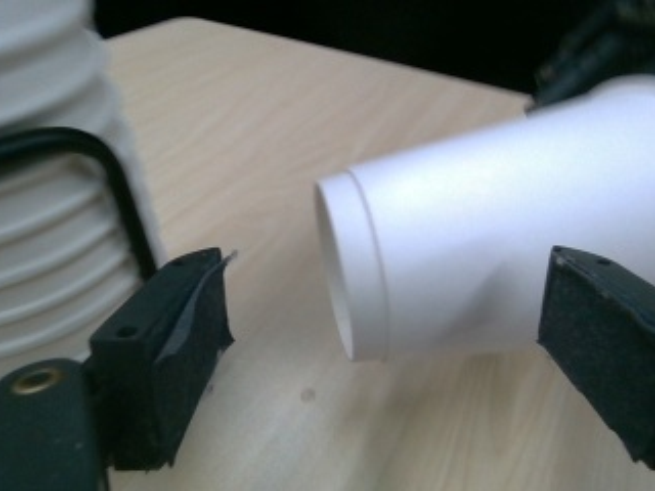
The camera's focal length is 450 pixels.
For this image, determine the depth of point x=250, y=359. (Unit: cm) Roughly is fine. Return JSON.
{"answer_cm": 21}
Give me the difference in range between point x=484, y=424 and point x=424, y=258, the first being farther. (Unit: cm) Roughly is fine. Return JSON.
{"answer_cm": 6}
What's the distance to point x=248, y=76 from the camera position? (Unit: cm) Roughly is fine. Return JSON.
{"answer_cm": 48}
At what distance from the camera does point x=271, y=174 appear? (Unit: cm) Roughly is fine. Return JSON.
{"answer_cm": 33}
